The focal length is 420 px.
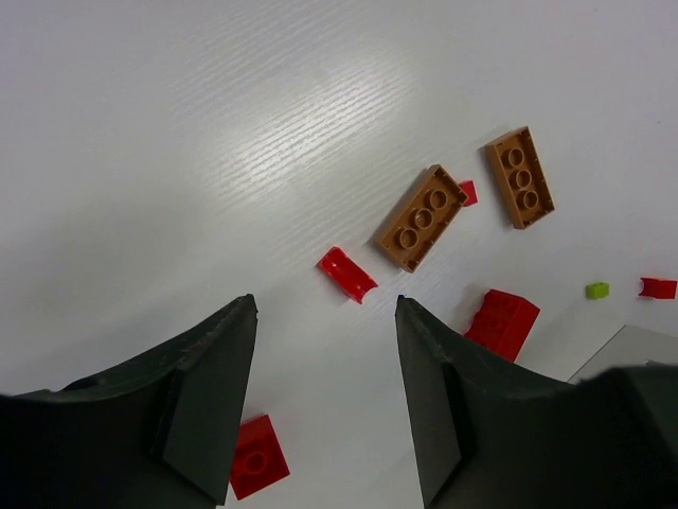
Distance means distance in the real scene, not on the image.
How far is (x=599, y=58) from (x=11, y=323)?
0.42 metres

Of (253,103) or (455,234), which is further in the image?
(455,234)

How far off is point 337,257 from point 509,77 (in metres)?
0.17

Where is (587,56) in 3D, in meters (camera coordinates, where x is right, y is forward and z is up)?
(0.183, 0.307, 0.148)

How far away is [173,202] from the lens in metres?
0.22

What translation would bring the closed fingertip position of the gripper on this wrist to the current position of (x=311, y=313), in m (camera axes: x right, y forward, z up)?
(-0.012, 0.106, -0.017)

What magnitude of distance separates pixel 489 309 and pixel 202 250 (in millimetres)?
194

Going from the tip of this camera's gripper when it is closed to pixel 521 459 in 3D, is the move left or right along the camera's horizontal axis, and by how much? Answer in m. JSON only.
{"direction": "right", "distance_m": 0.030}

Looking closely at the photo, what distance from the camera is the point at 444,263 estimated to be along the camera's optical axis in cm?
28.4

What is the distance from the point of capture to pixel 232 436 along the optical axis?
12.0cm

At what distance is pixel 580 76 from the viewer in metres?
0.31

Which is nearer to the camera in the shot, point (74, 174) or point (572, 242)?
point (74, 174)

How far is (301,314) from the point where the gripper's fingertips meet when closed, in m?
0.11

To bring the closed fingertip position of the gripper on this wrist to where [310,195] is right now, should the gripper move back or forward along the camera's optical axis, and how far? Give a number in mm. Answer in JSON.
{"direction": "forward", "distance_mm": 98}

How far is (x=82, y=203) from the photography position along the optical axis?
0.679ft

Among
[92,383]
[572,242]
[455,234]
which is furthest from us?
[572,242]

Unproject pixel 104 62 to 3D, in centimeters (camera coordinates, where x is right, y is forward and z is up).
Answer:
(-11.8, 20.4, 9.5)

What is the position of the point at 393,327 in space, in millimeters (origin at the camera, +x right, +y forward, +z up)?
(34, 275, -48)

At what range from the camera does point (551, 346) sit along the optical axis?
326 mm

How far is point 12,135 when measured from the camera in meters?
0.19

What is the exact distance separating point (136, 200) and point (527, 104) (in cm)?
26.3

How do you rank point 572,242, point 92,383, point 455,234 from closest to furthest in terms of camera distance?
point 92,383 < point 455,234 < point 572,242

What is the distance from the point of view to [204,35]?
218 millimetres

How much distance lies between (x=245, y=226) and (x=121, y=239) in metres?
0.06

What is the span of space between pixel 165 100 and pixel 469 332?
0.777 feet

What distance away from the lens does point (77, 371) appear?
214 mm
